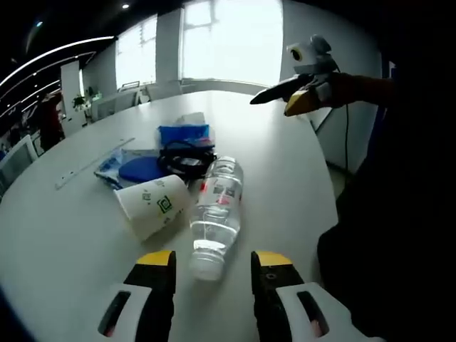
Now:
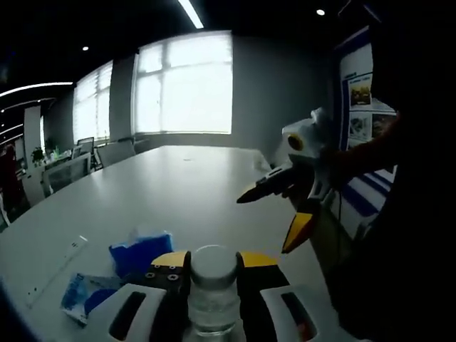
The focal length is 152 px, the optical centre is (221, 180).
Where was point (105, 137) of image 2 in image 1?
[150, 81]
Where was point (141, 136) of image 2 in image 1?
[188, 81]
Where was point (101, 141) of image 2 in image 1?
[146, 86]
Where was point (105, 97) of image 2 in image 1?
[151, 46]
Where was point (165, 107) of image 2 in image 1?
[214, 57]
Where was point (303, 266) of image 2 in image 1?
[315, 180]
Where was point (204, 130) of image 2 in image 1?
[251, 81]
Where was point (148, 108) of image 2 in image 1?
[196, 56]
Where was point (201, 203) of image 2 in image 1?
[239, 124]
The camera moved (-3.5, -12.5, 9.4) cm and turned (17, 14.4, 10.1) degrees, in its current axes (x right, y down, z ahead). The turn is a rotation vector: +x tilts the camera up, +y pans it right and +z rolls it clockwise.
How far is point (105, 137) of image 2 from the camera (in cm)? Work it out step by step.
Match in image 1: (150, 81)
Lens distortion: too large to triangulate
Depth by eye ≈ 243.2 cm
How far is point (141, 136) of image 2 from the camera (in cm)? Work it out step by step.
Match in image 1: (188, 81)
Lens distortion: too large to triangulate
Depth by eye ≈ 230.4 cm
